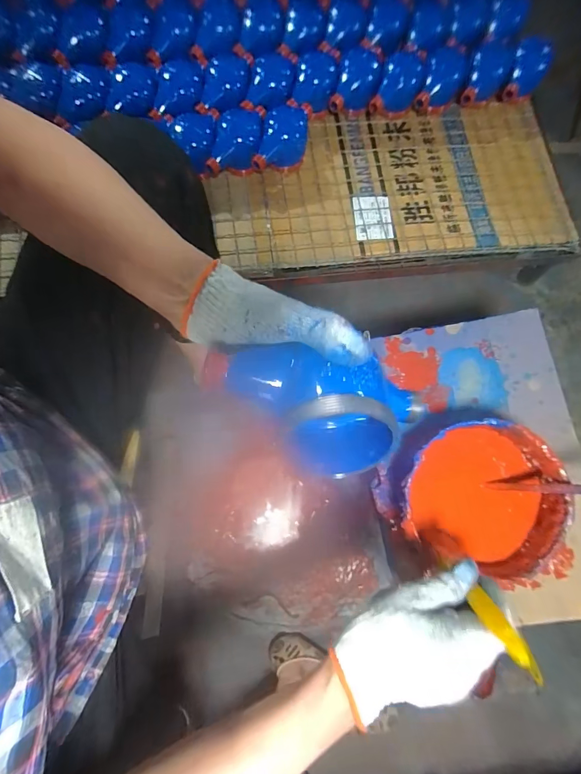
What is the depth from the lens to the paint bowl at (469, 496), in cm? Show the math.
Opposite edges: (390, 457), (561, 542)
Real size across the line of sight ≈ 22.6 cm
Size in the image = √((561 − 390)² + (542 − 457)²) = 191 px
Focal length ≈ 370 px
Distance from the camera = focal length × real size / size in the image = 370 × 22.6 / 191 = 43.8 cm
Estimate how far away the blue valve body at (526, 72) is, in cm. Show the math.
Opposite edges: (537, 36), (515, 100)
Real size across the line of sight ≈ 13.5 cm
Size in the image = √((537 − 515)² + (100 − 36)²) = 68 px
Distance from the camera = focal length × real size / size in the image = 370 × 13.5 / 68 = 73.5 cm
